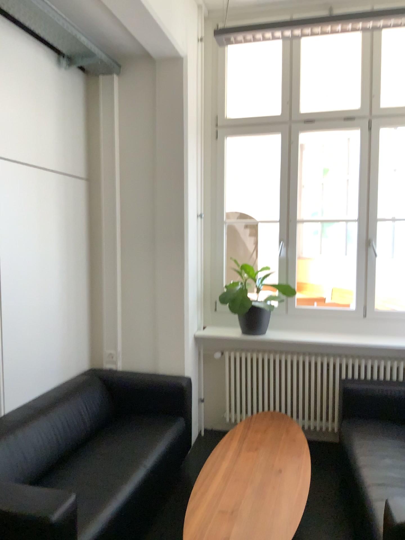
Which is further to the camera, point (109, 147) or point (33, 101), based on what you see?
point (109, 147)

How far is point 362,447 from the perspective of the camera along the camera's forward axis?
2.61 meters

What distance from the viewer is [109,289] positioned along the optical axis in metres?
3.55

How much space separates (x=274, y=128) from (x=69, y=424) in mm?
2725

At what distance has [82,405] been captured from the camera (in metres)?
2.80

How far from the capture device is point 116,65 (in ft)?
11.0

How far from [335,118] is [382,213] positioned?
85 centimetres

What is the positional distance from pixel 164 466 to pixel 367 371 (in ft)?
5.50

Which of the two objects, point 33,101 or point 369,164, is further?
point 369,164

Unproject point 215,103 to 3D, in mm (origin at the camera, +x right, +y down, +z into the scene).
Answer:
(116, -1381, 3879)

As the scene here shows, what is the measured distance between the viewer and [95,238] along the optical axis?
3.55 meters

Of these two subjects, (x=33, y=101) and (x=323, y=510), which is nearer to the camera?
(x=323, y=510)

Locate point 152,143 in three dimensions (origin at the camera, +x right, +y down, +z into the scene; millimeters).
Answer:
(-385, -933, 3492)

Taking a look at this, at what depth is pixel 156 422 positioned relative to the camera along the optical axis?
306 cm

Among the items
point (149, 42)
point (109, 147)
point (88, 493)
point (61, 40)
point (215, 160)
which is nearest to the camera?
point (88, 493)

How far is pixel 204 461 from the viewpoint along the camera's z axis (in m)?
2.62

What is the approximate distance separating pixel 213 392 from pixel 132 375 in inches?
33.4

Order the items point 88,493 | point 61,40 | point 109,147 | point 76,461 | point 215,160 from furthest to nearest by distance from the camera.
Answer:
point 215,160 → point 109,147 → point 61,40 → point 76,461 → point 88,493

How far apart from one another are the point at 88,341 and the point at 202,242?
1.27 metres

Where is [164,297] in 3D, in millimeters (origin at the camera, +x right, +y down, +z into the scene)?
(-288, 259, 3508)

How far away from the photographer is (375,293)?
367 centimetres

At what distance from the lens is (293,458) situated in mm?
2648

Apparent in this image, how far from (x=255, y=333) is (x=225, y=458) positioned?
123 centimetres
